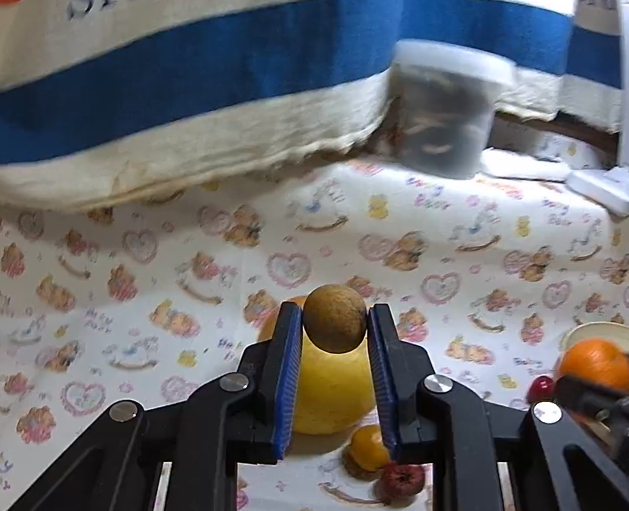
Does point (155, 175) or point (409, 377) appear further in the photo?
point (155, 175)

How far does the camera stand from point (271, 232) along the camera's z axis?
29.2 cm

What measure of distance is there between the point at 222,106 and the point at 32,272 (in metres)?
0.261

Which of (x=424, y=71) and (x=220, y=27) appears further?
(x=424, y=71)

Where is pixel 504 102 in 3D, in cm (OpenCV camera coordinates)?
(18.0, -14.2, 29.3)

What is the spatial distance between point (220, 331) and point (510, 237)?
26.2 centimetres

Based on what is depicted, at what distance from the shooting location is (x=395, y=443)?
68 millimetres

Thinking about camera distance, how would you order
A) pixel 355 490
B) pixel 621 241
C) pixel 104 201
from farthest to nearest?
pixel 621 241
pixel 104 201
pixel 355 490

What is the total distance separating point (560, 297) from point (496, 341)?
84mm

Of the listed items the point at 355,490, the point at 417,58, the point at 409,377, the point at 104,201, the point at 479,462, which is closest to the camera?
the point at 479,462

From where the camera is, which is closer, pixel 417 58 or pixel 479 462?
pixel 479 462

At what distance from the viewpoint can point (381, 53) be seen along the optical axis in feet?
0.759

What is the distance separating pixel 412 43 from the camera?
241mm

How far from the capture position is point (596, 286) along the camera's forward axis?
306 mm

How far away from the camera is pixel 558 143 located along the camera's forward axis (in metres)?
0.360

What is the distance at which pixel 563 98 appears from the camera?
13.17 inches

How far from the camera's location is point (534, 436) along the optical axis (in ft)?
0.189

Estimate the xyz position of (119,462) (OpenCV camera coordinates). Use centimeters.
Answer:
(-3.6, 3.9, 5.3)

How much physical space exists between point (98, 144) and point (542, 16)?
0.384m

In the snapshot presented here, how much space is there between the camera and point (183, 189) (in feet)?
0.911

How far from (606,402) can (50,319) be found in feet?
1.369

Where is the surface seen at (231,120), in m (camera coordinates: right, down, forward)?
(-0.054, -0.085, 0.219)

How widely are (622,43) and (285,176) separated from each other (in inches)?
14.36
